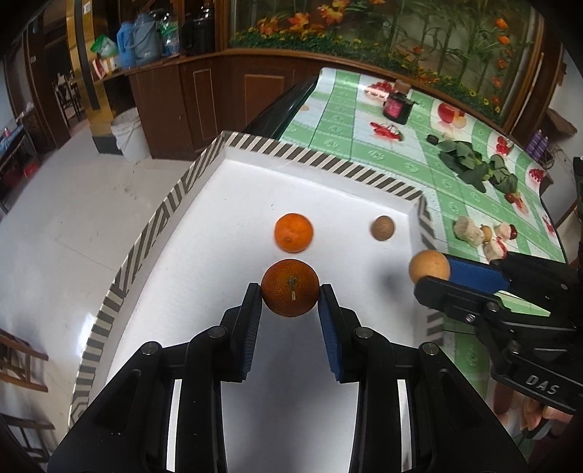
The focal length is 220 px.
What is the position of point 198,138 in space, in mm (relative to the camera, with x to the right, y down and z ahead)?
(-598, -654, 1289)

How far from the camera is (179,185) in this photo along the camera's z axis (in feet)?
0.532

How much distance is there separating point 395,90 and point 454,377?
0.482 m

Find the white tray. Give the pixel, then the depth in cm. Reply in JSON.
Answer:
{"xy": [255, 175], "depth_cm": 22.7}

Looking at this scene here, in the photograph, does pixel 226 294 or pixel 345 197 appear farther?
pixel 345 197

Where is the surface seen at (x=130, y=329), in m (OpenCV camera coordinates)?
(-0.116, 0.067, 0.124)

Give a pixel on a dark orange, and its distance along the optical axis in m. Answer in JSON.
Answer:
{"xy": [290, 287], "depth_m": 0.106}

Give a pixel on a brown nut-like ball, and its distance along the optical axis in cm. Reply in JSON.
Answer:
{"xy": [383, 228], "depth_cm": 19.3}

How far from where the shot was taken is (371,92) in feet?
1.433

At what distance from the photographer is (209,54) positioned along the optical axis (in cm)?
85.5

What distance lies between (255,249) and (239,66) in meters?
1.261

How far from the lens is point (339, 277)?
0.582 feet

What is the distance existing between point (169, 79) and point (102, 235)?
3.225ft

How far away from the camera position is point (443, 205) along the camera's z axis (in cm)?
25.4

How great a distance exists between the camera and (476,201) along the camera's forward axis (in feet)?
0.900

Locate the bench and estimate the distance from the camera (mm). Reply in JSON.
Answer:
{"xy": [383, 153], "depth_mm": 304}

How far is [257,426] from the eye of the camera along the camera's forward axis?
0.352 ft

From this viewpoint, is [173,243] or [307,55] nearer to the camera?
[173,243]

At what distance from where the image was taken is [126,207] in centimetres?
112.5

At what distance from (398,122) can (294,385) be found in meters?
0.483

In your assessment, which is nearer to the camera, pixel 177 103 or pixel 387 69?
pixel 387 69
